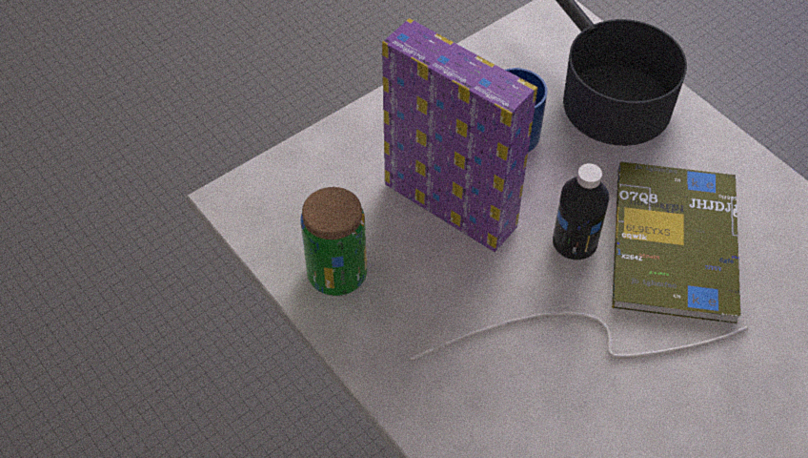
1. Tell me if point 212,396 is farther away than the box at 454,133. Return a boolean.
true
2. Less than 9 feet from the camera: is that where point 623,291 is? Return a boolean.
true
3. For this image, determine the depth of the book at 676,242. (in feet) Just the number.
4.9
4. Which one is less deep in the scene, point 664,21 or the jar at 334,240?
jar at 334,240
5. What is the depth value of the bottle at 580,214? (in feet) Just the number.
4.6
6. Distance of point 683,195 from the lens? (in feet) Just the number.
5.0
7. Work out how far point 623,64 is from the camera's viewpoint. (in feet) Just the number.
5.6
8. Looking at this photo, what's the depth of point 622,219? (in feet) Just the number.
4.9
